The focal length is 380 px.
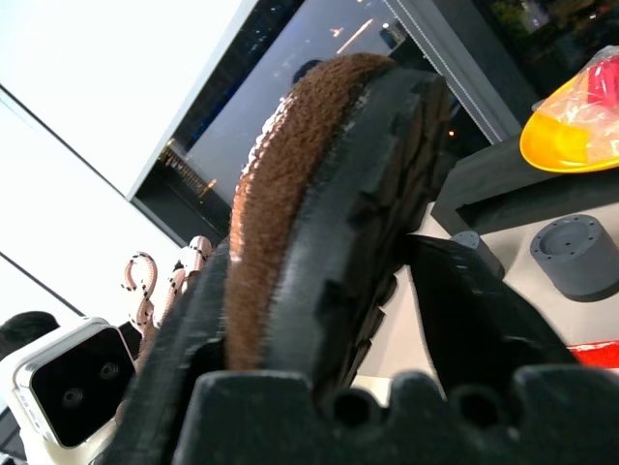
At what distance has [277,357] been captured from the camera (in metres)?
0.069

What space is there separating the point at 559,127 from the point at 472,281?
0.449m

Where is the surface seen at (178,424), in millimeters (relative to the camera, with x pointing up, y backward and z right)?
(-32, -64, -21)

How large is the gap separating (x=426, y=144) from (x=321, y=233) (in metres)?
0.034

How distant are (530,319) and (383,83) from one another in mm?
51

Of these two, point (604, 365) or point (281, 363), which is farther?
point (604, 365)

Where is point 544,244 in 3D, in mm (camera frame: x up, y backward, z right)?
(-12, -383, 242)

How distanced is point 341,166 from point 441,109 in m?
0.038

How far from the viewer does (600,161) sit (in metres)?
0.347

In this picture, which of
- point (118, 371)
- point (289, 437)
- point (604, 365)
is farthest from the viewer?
point (604, 365)

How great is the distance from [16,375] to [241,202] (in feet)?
0.477

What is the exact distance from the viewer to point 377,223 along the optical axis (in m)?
0.072

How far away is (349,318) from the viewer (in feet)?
0.252

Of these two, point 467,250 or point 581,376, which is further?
point 467,250

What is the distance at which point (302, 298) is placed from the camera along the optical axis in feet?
0.230

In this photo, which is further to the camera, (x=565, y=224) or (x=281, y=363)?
(x=565, y=224)

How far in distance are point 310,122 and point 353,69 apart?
0.048ft

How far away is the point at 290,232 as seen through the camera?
0.068 m

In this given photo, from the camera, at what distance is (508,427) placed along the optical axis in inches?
2.21

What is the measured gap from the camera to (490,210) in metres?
0.526

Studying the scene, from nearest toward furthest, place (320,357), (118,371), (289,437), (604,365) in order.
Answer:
(289,437) < (320,357) < (118,371) < (604,365)

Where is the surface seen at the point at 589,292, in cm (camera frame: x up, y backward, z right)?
(-5.4, -34.5, 26.0)

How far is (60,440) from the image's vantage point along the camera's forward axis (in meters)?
0.155
